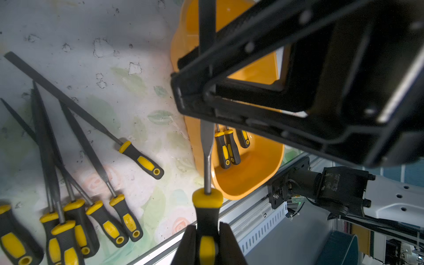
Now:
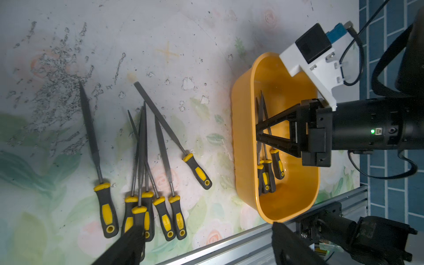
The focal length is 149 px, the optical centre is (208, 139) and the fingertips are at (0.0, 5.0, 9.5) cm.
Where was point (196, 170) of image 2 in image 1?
[139, 160]
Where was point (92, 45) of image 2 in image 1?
out of view
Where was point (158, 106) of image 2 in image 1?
[61, 86]
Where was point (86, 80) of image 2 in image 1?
out of view
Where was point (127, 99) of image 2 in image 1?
[2, 82]
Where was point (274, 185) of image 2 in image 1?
[238, 156]
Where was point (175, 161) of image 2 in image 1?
[108, 155]
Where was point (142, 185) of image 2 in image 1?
[62, 196]
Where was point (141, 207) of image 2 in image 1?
[65, 223]
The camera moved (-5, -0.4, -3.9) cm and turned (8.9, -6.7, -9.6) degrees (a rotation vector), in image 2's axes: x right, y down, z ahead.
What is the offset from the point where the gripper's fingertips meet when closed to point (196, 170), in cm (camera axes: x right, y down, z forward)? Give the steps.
Match in image 1: (139, 160)
Lens distortion: small
With the camera's turn undone = (139, 160) rotated by (-8.9, 6.7, 9.6) degrees = (153, 172)
Parallax in x = 153 − 196 = -43 px
Pixels from centre = 153 − 208 = -55 px
Depth = (focal length × move right − pixels from centre × move ahead) ÷ parallax = (149 × (-5) − (-55) × (-3.9)) ÷ (-43) = (-745 − 214.5) ÷ (-43) = -959.5 ÷ (-43) = 22.3 cm
Right of the camera ≈ -1.7 cm
Down from the camera ≈ 4.4 cm
From the fingertips = (right, down, depth) − fingertips = (-1.7, 4.4, 22.3) − (0.0, 5.0, 9.5) = (-1.7, -0.6, 12.8) cm
Between the fingers? no
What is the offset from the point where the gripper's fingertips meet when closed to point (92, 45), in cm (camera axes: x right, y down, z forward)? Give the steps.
Match in image 1: out of view, so can't triangulate
Depth by eye ≈ 17.7 cm
Right of the camera ≈ -13.8 cm
Down from the camera ≈ -10.5 cm
From the fingertips = (right, down, depth) − fingertips = (-13.8, -10.5, 17.7) − (0.0, 5.0, 9.5) = (-13.8, -15.5, 8.2) cm
Between the fingers? no
